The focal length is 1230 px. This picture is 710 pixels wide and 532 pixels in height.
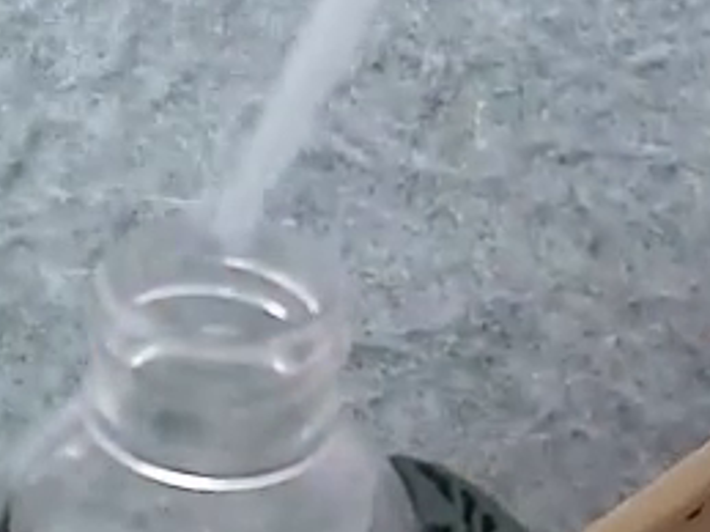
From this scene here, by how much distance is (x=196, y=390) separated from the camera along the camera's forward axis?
12.2 cm

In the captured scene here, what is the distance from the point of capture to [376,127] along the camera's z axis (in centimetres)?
32.5

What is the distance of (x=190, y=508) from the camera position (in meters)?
0.121

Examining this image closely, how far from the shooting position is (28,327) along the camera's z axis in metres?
0.263

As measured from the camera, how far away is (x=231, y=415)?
0.404 ft

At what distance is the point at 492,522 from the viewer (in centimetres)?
12.1

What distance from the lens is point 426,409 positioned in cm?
28.4
